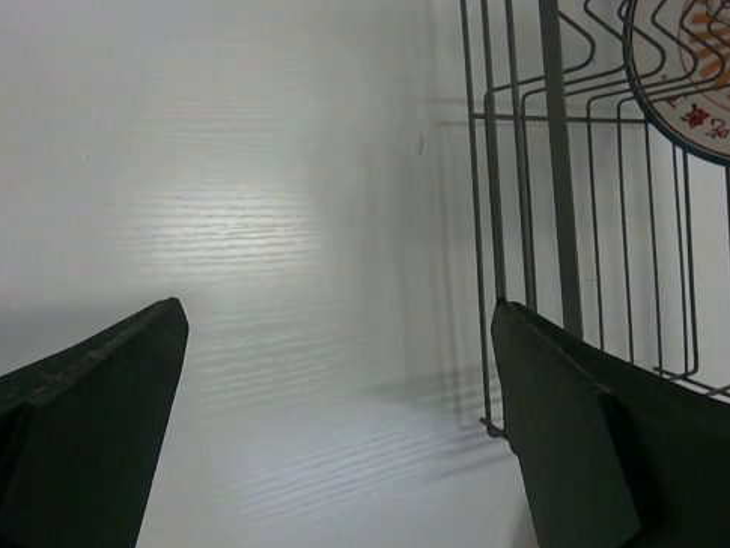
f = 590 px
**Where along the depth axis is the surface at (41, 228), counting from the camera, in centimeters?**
Approximately 25.7 cm.

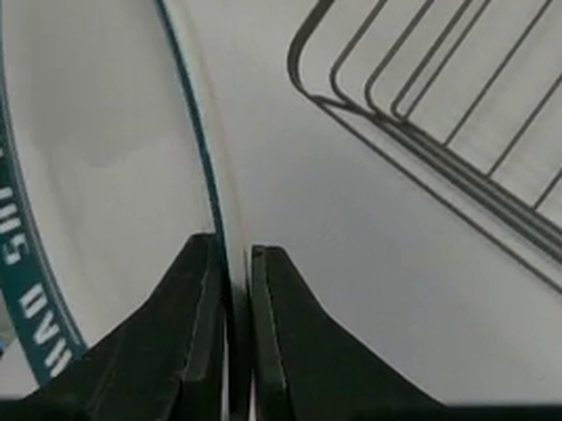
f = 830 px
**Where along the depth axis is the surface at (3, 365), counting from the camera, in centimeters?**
Approximately 61.4 cm.

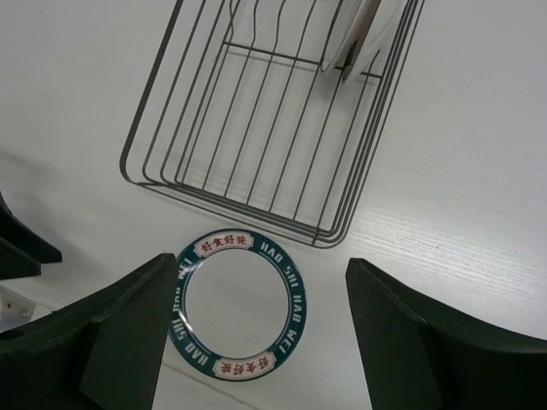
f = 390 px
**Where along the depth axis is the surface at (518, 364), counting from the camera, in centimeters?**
Approximately 5.0 cm.

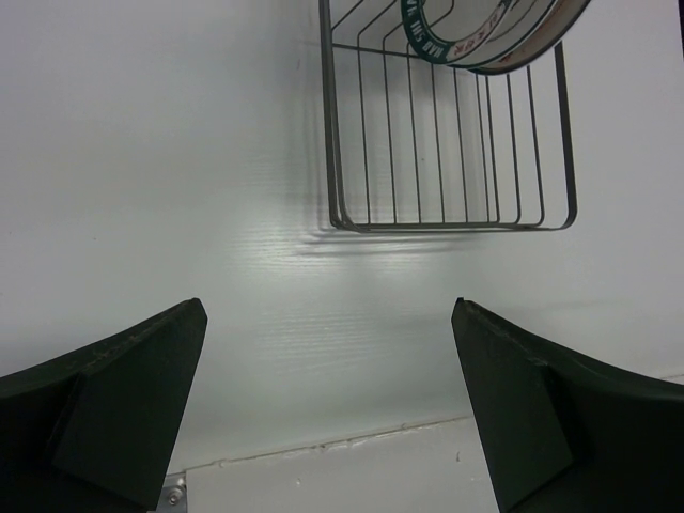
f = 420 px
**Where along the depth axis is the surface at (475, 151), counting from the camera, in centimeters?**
Approximately 50.8 cm.

